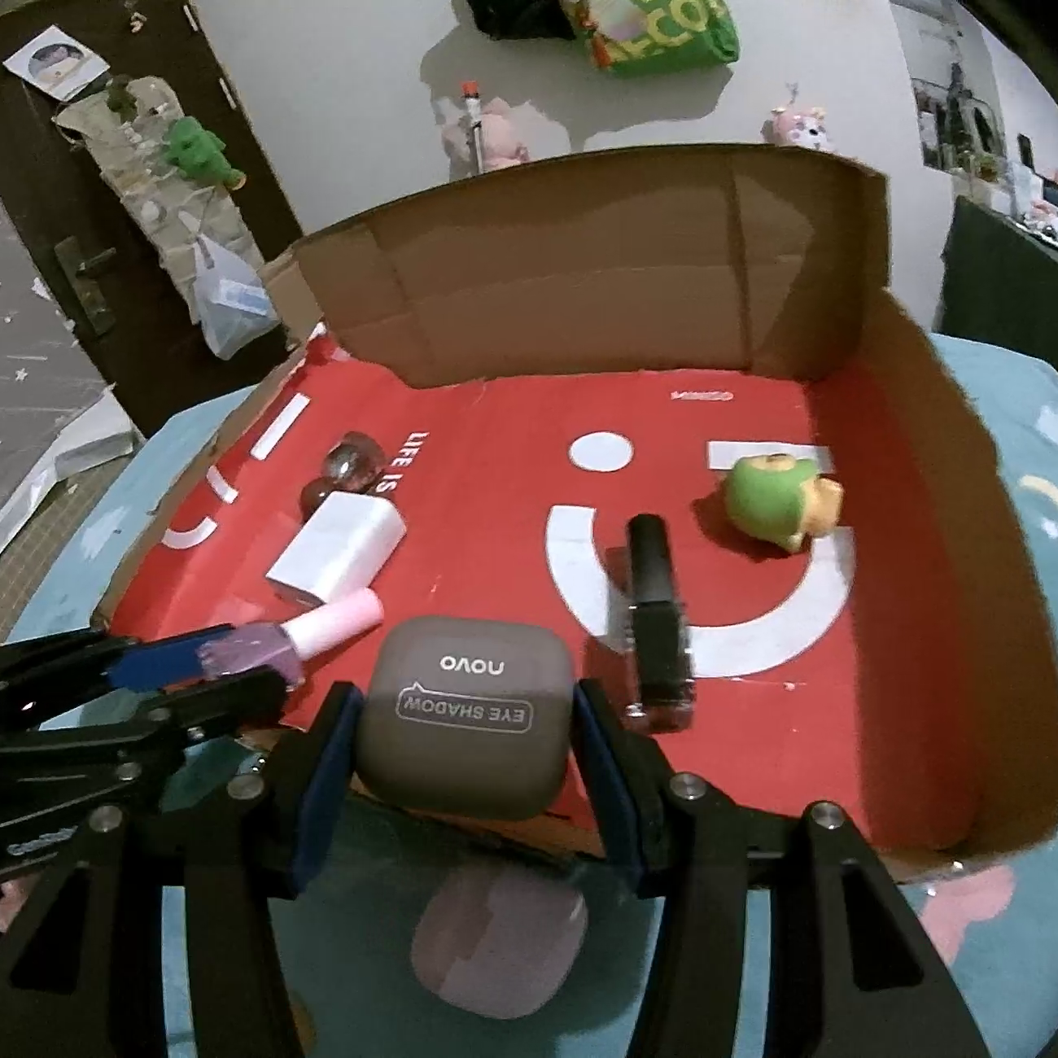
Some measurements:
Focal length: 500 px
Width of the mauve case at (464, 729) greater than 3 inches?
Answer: no
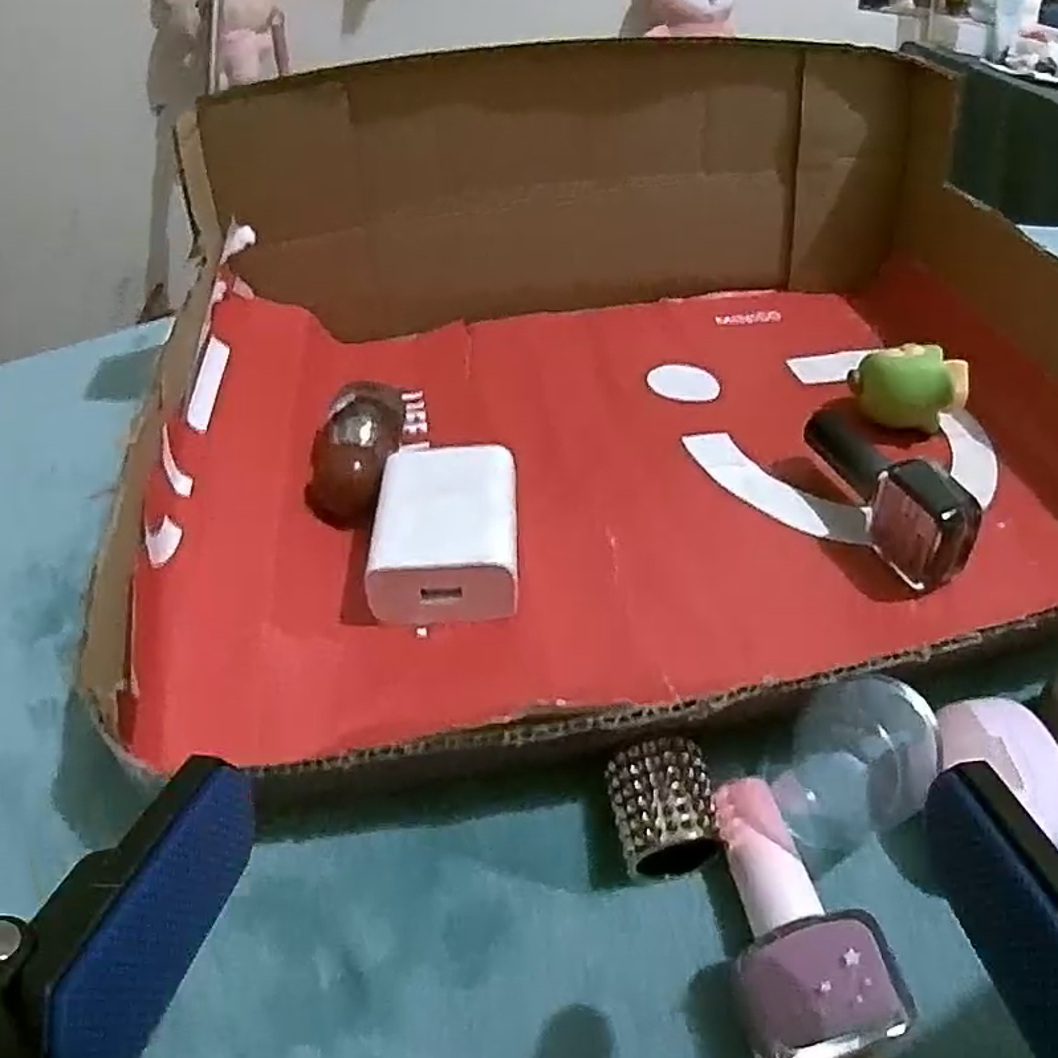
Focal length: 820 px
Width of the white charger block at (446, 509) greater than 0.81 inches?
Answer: yes
